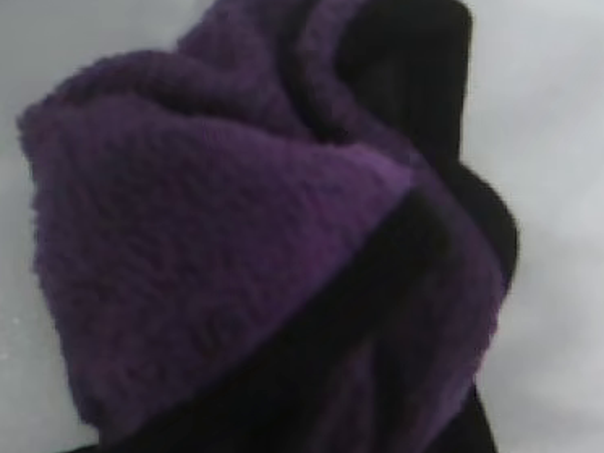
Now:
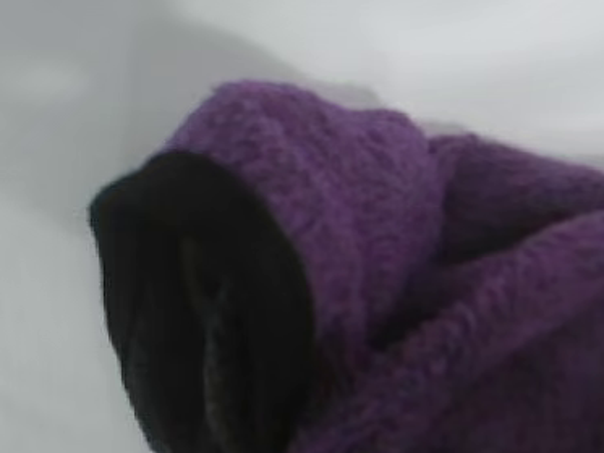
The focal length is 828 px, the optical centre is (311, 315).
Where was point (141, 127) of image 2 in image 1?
out of view
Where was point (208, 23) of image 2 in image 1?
out of view
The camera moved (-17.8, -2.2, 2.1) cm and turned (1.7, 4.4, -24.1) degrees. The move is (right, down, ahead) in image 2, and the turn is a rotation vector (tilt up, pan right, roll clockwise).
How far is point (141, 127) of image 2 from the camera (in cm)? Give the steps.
In image 1: out of view, so can't triangulate
Estimated depth ~ 12.6 cm
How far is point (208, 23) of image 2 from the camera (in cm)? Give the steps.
In image 1: out of view, so can't triangulate
Estimated depth ~ 12.3 cm
